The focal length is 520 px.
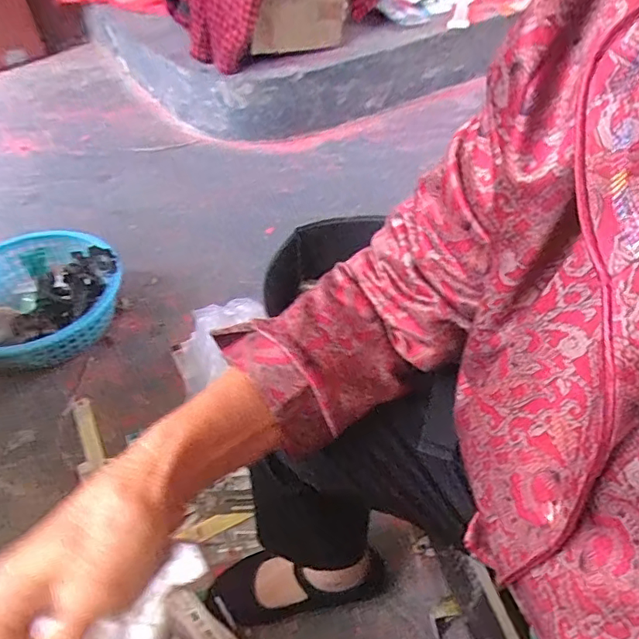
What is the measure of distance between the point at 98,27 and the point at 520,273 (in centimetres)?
214.0

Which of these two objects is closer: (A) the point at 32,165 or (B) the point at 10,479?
(B) the point at 10,479

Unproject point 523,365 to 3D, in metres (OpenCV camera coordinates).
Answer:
(0.090, 0.021, 0.230)

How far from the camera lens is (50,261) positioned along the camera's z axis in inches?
42.52

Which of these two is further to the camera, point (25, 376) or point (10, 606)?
point (25, 376)

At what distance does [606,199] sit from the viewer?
0.162 meters

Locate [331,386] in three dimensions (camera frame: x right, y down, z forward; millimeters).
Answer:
(7, 40, 310)

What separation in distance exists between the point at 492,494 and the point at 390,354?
0.105 metres

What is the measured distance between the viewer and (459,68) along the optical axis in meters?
1.698

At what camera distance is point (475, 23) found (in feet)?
5.653

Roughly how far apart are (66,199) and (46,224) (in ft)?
0.310

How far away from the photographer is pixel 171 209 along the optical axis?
1.282 m

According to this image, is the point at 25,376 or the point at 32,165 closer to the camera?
the point at 25,376

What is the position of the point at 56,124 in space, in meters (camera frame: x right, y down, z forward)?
(-0.814, -0.599, 1.646)

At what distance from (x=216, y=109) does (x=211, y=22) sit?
21.0cm

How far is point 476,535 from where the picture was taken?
1.142 ft

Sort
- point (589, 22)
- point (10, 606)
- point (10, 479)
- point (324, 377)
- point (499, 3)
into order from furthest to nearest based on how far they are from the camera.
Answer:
point (499, 3), point (10, 479), point (324, 377), point (10, 606), point (589, 22)

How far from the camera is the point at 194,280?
112.4 cm

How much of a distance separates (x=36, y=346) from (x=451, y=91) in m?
1.412

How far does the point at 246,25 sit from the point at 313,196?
48.8cm

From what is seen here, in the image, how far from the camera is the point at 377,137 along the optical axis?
5.164 ft

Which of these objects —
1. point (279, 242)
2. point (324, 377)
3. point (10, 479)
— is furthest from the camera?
point (279, 242)

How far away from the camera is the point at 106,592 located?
21.6 cm
